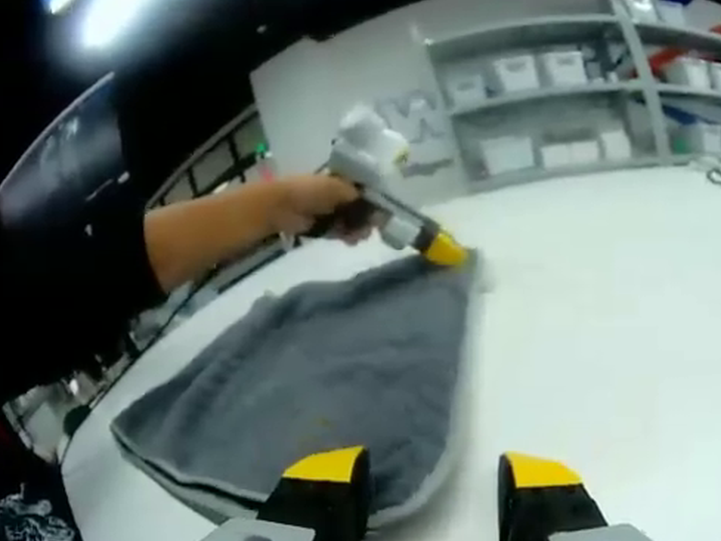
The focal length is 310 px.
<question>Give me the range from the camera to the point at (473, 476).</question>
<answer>0.103 m</answer>
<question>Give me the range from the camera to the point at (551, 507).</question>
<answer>0.051 m</answer>
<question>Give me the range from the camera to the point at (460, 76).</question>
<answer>2.207 m</answer>
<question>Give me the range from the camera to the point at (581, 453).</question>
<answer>0.086 m</answer>
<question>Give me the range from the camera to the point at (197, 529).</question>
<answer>0.119 m</answer>
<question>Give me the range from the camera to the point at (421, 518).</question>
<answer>0.094 m</answer>
